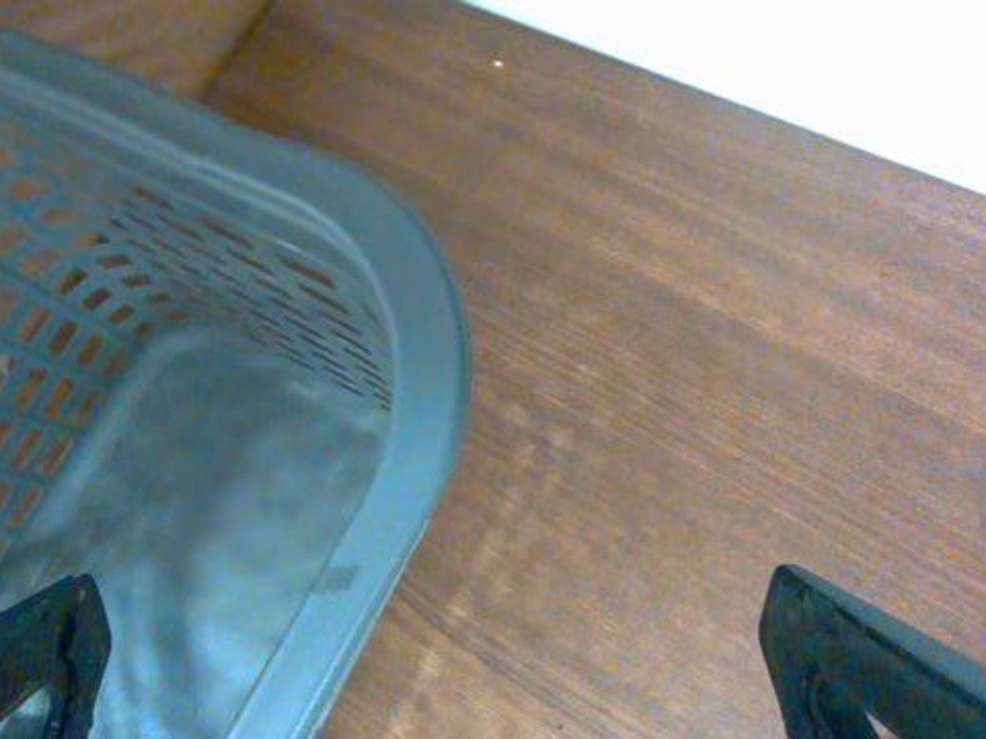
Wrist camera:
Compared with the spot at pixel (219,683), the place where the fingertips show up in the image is higher.
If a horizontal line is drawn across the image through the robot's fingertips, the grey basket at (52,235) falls above it.
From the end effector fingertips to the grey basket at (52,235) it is 355 millimeters.
